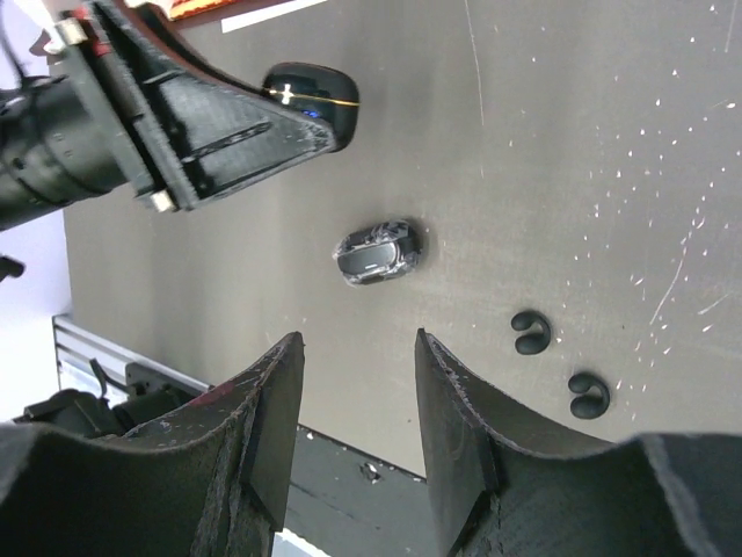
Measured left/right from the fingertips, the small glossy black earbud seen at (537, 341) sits 4.2 in to the right.
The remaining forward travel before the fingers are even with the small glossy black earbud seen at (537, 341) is 2.8 in.
